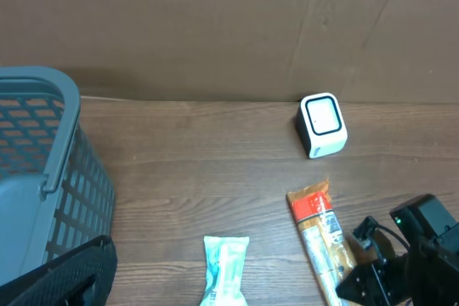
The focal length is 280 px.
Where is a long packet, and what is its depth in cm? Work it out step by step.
Pixel: (329, 252)
Edge pixels: (308, 253), (345, 241)
Size in the image = sqrt((345 - 308)^2 + (253 - 241)^2) = 39 px
Physical size: about 7.8 cm
Depth = focal length * physical size / size in the image = 280 * 7.8 / 39 = 56.0 cm
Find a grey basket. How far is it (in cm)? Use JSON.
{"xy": [49, 194], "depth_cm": 29.8}
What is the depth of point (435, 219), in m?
0.365
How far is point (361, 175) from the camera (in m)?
0.637
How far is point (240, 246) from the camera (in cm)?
52.7
